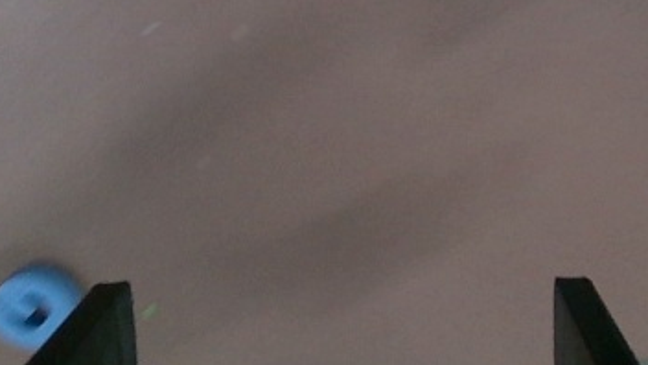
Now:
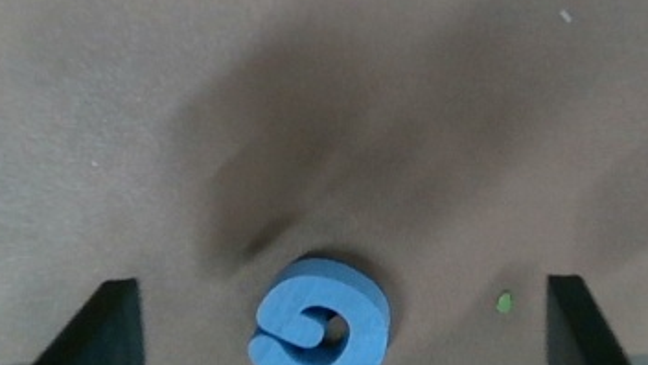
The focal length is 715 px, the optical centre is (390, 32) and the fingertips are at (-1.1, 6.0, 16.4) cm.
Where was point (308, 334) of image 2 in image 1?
[25, 310]
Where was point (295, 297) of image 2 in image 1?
[19, 289]
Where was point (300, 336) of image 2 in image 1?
[20, 311]
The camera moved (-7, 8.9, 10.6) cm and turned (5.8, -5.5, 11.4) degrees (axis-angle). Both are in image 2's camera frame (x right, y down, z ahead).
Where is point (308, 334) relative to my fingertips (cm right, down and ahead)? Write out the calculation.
Same point in image 1: (25, 310)
Lens distortion: small
With the camera's turn undone = (25, 310) rotated by (-5.8, 5.5, -11.4) degrees = (160, 445)
Shift in x = 160 - 308 = -148 px
Pixels from centre = 160 - 390 = -230 px
Depth = (focal length * move right - pixels from centre * move ahead) / shift = (715 * (-7) - (-230) * 10.6) / (-148) = (-5005 - (-2438)) / (-148) = -2567 / (-148) = 17.3 cm
Right of the camera = (x - centre x) * depth / focal length = (308 - 390) * 17.3 / 715 = -2.0 cm
Down from the camera = (y - centre y) * depth / focal length = (334 - 32) * 17.3 / 715 = 7.3 cm
Offset = (right, down, depth) - fingertips = (-2.0, 7.3, 17.3) - (-1.1, 6.0, 16.4) = (-0.9, 1.3, 0.9) cm
Would closing now pinch that exact spot? maybe
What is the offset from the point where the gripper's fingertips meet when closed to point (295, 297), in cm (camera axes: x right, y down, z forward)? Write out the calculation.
Same point in image 1: (19, 289)
Lens distortion: small
With the camera's turn undone = (19, 289) rotated by (-5.8, 5.5, -11.4) degrees = (151, 424)
Shift in x = 151 - 295 = -144 px
Pixels from centre = 151 - 390 = -239 px
Depth = (focal length * move right - pixels from centre * move ahead) / shift = (715 * (-7) - (-239) * 10.6) / (-144) = (-5005 - (-2533.4)) / (-144) = -2471.6 / (-144) = 17.2 cm
Right of the camera = (x - centre x) * depth / focal length = (295 - 390) * 17.2 / 715 = -2.3 cm
Down from the camera = (y - centre y) * depth / focal length = (297 - 32) * 17.2 / 715 = 6.4 cm
Offset = (right, down, depth) - fingertips = (-2.3, 6.4, 17.2) - (-1.1, 6.0, 16.4) = (-1.2, 0.4, 0.8) cm
Would closing now pinch that exact spot? maybe
